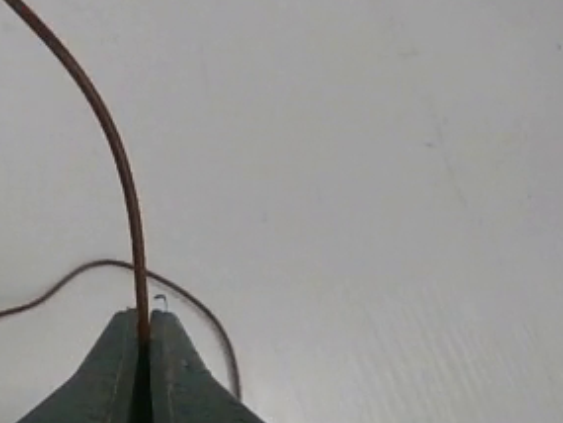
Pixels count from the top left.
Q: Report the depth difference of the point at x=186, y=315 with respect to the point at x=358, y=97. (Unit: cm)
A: -6.5 cm
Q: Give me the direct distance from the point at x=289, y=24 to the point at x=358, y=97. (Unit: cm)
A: 4.2 cm
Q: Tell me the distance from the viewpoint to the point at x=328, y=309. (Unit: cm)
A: 28.9 cm
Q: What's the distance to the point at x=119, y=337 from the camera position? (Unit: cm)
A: 12.3 cm
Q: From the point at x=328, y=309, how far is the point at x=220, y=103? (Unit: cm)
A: 8.8 cm
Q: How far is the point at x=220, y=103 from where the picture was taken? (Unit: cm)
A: 30.2 cm
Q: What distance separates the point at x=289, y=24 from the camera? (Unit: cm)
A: 33.0 cm
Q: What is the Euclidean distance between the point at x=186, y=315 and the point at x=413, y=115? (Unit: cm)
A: 13.7 cm
